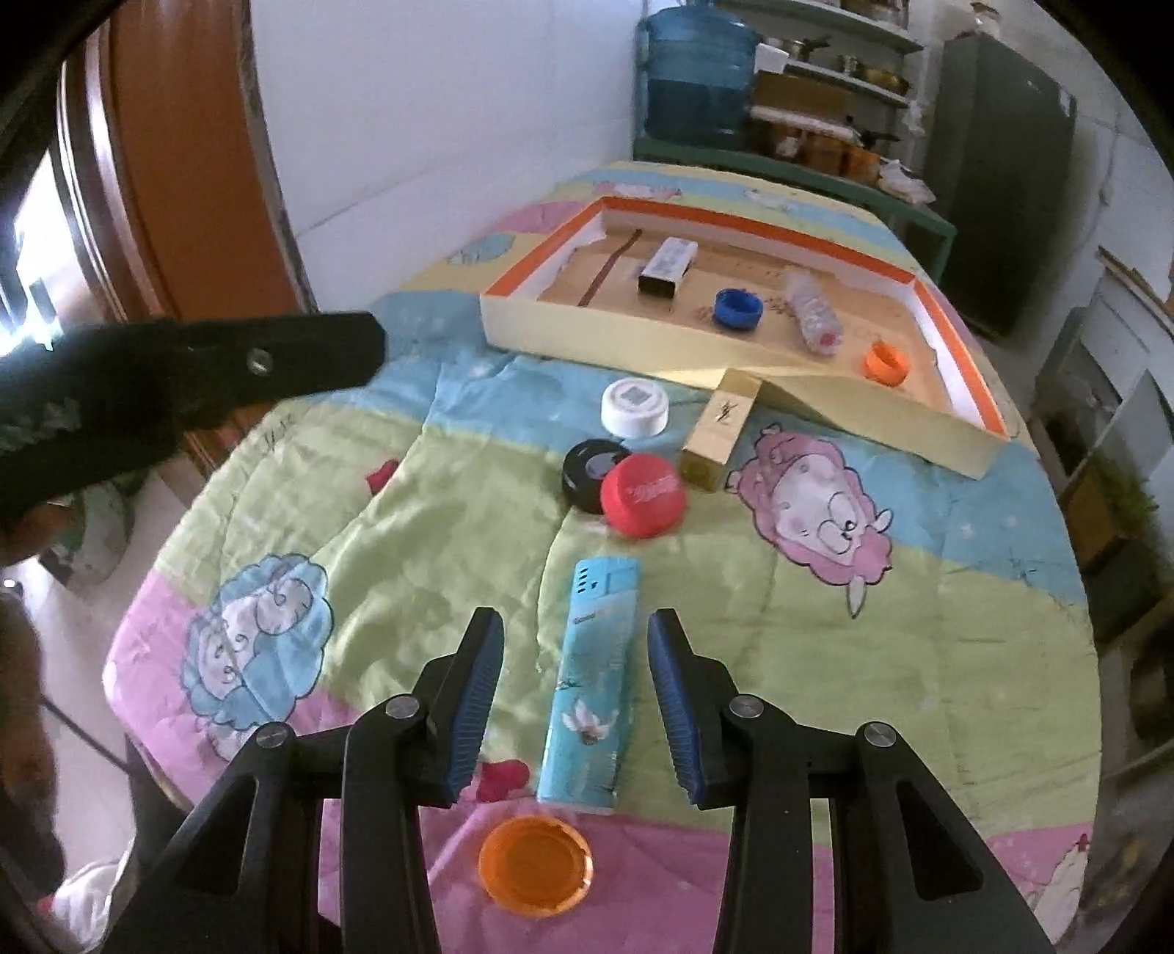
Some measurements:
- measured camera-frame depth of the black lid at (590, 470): 0.170 metres
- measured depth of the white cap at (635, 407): 0.189 metres
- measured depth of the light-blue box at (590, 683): 0.122 metres
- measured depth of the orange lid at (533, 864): 0.094 metres
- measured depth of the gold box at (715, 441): 0.171 metres
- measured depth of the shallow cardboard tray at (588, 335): 0.211 metres
